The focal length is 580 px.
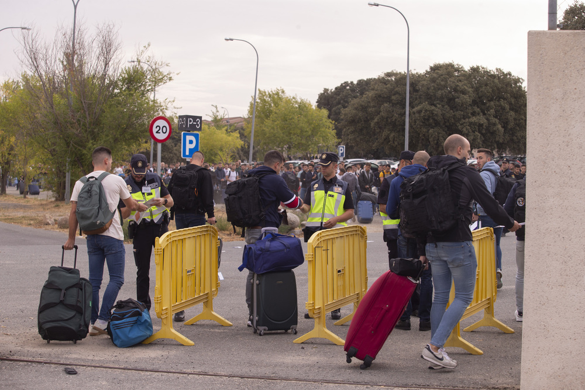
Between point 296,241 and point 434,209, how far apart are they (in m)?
1.91

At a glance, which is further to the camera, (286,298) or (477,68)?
(477,68)

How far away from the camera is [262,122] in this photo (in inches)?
2408

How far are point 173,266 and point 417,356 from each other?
248 centimetres

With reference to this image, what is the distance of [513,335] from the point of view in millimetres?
6129

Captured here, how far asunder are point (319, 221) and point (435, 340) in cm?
234

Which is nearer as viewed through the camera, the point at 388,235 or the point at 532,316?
the point at 532,316

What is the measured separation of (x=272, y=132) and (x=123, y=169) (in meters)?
33.0

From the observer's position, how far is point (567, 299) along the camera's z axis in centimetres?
402

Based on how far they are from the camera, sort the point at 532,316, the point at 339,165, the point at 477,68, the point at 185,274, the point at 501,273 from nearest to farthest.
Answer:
the point at 532,316 < the point at 185,274 < the point at 501,273 < the point at 339,165 < the point at 477,68

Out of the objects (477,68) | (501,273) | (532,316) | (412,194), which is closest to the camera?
(532,316)

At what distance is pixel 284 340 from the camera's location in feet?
19.5

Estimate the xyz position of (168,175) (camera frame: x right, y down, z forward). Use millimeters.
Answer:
(-6537, -1046, 30500)

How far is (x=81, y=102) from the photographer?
2305cm

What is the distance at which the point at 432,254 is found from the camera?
196 inches

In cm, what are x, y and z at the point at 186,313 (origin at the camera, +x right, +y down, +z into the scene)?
(-130, 147, 716)

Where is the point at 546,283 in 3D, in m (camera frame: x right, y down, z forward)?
(1.78, 0.62, 4.06)

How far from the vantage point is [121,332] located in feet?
18.3

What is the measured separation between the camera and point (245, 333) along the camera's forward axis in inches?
245

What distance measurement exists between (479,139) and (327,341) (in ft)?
159

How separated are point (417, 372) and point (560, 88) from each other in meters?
2.52

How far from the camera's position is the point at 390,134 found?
5512cm

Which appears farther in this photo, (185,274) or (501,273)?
(501,273)
